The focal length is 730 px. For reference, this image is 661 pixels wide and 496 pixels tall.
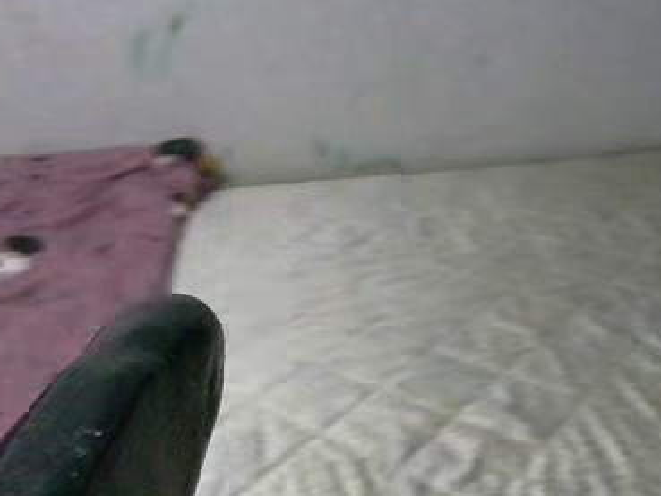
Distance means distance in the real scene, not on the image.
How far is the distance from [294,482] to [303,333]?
0.829ft

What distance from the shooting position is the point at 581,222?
1.10 meters

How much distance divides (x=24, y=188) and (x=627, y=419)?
3.312 feet

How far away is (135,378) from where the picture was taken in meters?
0.08

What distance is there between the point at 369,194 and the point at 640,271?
497 mm

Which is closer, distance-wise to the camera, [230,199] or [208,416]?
[208,416]

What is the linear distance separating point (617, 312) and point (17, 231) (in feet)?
2.83

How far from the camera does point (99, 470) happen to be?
2.57 inches

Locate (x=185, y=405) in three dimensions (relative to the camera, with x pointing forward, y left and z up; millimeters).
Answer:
(89, 17, -19)

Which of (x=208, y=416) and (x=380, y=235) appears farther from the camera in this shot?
(x=380, y=235)

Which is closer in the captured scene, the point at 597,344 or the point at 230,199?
the point at 597,344

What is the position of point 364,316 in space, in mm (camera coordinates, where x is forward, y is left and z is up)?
(896, -43, -85)

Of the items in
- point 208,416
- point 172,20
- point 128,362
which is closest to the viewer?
point 128,362

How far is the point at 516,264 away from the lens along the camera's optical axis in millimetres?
989

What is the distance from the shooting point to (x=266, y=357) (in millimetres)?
836

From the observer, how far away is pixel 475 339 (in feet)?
2.72

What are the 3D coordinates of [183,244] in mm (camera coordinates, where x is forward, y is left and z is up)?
(1141, 221, 4)

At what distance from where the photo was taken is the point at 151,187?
125.7 centimetres

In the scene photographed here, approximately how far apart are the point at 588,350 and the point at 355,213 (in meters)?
0.51

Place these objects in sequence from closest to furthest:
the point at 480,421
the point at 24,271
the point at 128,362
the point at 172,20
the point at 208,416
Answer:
the point at 128,362 → the point at 208,416 → the point at 480,421 → the point at 24,271 → the point at 172,20

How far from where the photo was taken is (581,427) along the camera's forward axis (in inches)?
26.43

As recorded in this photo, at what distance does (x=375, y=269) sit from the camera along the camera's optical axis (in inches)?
39.83

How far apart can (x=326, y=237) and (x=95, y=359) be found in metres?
1.04
